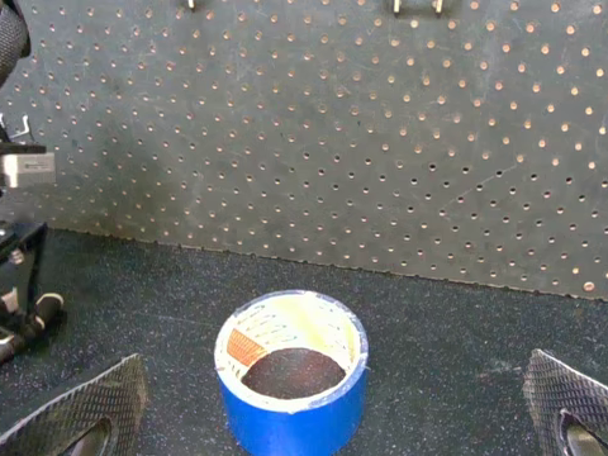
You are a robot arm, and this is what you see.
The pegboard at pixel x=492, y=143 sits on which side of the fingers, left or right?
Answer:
Right.
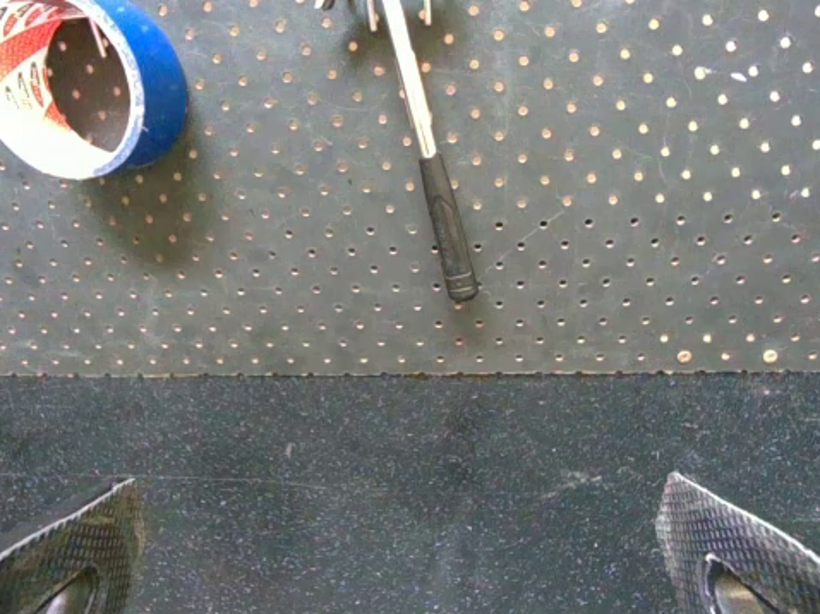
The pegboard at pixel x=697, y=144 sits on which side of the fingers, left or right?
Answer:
Right.
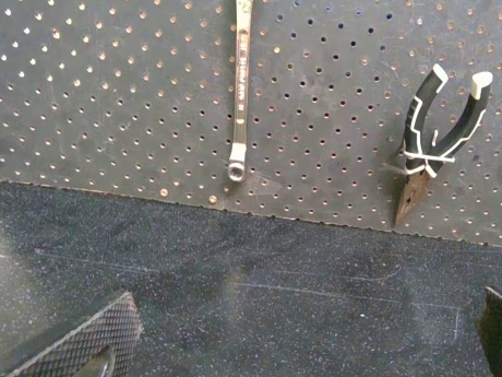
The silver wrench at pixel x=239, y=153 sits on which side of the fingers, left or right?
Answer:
Left.
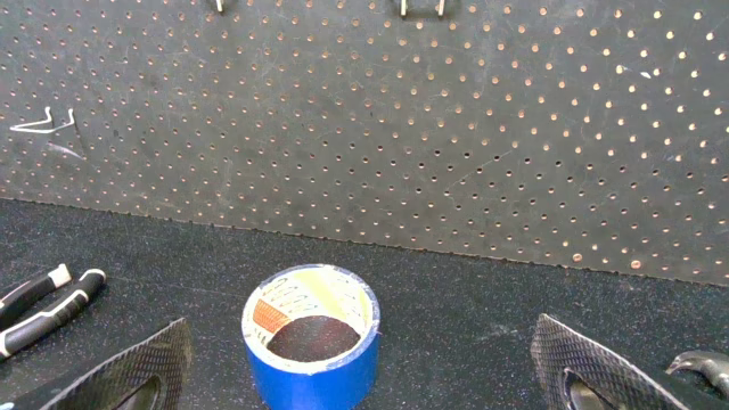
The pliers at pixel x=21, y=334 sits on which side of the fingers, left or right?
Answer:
Left.
